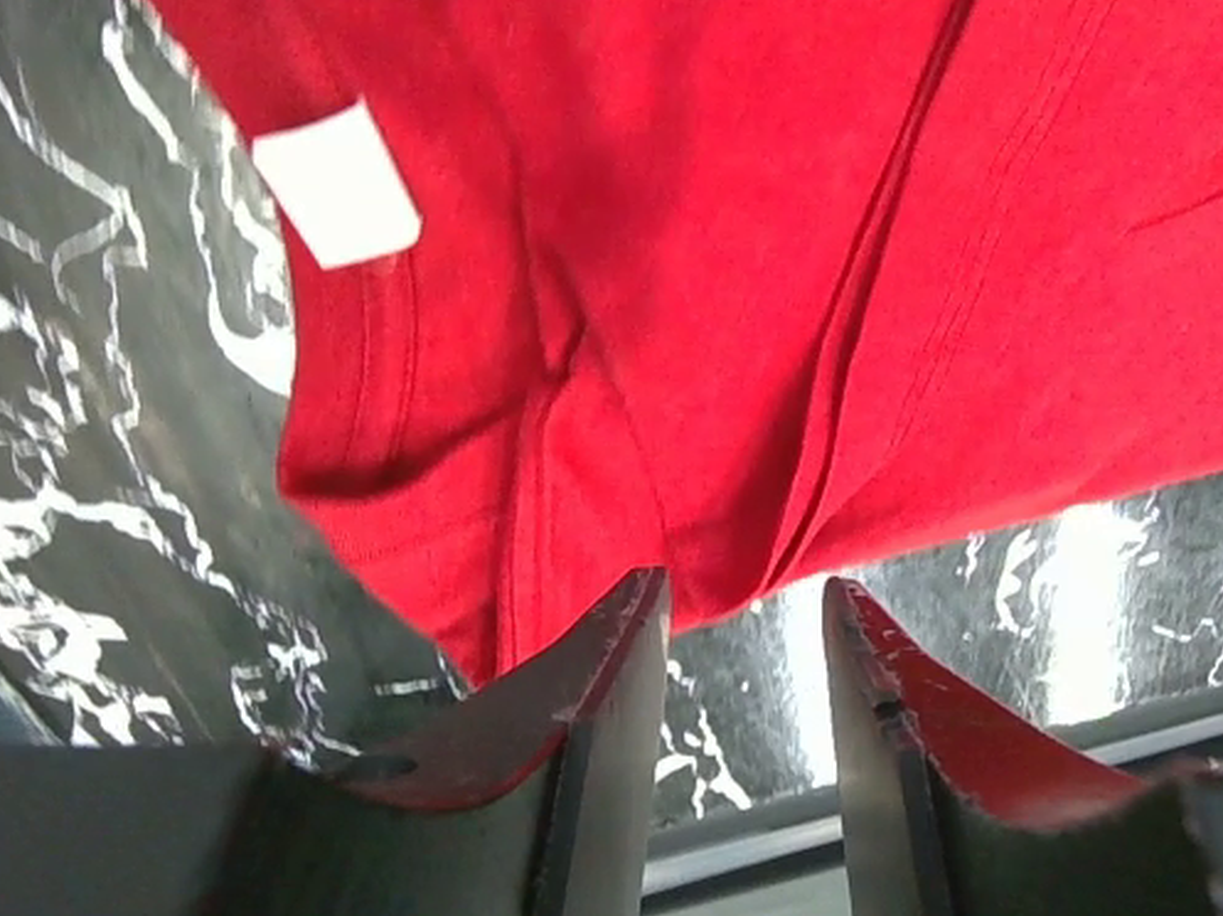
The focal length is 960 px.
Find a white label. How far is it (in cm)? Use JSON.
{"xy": [328, 171], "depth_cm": 17.4}
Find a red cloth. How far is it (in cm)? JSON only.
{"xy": [869, 220], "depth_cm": 20.3}
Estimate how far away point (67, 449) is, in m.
0.20
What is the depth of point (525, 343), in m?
0.21
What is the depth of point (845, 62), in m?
0.18
